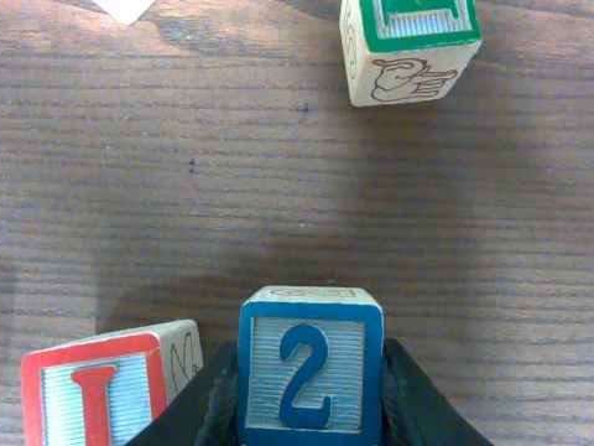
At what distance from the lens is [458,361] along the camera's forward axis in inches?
4.39

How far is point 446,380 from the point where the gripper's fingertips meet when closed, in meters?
0.04

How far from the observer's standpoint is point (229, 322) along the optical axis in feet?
0.38

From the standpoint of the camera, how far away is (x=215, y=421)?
0.07 meters

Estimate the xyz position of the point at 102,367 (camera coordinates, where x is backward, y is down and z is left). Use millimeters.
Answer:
(-84, 30, 41)

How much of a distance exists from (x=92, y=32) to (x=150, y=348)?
104 millimetres

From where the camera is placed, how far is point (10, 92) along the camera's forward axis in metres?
0.13

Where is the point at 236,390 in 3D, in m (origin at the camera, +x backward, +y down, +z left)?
(-0.084, 0.035, 0.013)

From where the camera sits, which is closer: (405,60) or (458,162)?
(405,60)

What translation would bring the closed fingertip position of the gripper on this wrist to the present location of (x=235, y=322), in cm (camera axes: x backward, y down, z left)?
(-1.9, -0.6, 1.8)

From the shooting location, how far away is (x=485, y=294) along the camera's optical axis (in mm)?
114

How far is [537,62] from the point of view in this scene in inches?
4.88

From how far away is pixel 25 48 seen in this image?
0.420ft

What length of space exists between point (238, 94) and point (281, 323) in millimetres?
76

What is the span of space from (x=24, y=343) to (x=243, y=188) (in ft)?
0.25

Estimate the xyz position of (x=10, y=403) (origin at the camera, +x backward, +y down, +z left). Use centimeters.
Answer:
(-11.2, 5.1, 8.0)

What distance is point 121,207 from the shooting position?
120 millimetres

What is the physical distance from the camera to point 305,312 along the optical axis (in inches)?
3.16

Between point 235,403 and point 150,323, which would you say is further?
point 150,323

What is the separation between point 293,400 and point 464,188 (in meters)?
0.08

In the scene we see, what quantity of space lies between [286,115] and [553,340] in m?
0.10

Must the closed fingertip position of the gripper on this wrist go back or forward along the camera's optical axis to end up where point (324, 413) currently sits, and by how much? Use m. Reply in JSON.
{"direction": "back", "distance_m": 0.018}

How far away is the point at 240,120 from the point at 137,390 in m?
0.08

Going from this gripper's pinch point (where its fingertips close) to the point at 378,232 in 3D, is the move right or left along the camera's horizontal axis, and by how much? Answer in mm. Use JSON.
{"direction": "right", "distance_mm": 23}
